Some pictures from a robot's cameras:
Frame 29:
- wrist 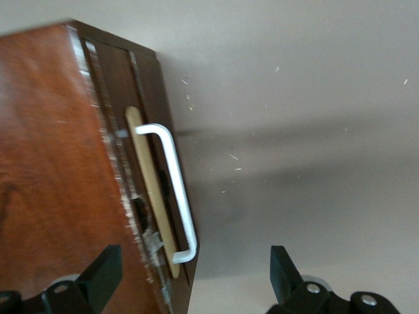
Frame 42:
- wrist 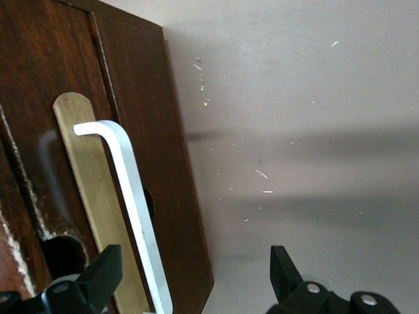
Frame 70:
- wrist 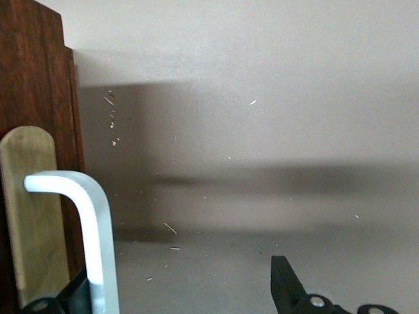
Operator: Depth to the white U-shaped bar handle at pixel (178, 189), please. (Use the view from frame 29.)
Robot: 0.26 metres
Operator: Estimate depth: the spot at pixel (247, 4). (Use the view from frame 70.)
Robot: 0.24 metres
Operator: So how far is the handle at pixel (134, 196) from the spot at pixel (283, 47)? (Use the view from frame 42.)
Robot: 0.20 metres
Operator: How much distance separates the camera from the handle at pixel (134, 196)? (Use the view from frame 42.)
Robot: 0.16 metres
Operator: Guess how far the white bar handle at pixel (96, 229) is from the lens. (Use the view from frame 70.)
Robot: 0.12 metres
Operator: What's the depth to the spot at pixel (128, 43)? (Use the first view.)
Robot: 0.27 metres
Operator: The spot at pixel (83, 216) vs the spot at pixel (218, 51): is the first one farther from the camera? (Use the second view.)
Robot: no
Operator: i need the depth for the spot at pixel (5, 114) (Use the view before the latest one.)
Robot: 0.13 metres
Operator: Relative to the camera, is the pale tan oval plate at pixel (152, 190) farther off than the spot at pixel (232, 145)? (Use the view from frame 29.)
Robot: no
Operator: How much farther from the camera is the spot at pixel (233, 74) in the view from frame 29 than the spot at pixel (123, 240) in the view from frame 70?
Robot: 0.09 metres
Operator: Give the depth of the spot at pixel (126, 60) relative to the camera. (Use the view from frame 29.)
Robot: 0.26 metres
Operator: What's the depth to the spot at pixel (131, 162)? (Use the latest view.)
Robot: 0.28 metres
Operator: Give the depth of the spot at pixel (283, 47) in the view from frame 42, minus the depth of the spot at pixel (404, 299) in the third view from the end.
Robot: -0.23 metres
